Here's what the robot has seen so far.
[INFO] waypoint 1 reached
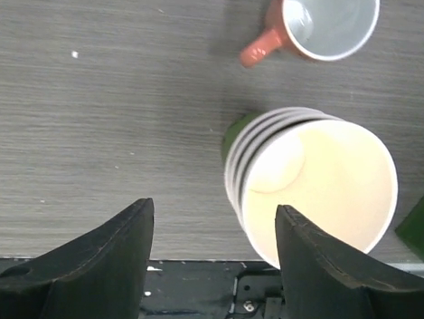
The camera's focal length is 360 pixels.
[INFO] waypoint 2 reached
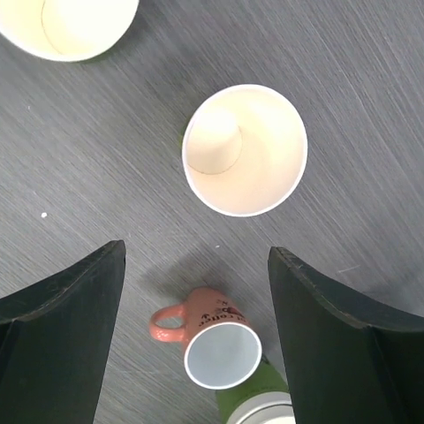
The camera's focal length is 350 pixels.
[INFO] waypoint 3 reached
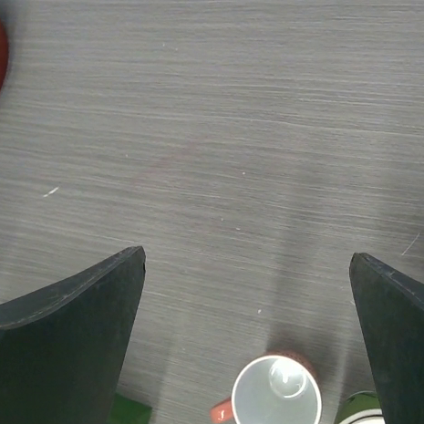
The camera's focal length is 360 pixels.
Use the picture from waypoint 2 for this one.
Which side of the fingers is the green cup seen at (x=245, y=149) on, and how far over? 0.043 m to the right
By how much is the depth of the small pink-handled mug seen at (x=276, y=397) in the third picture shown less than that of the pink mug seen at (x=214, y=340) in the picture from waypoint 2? 0.070 m
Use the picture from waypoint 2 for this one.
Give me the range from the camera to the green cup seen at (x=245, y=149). 0.330 m
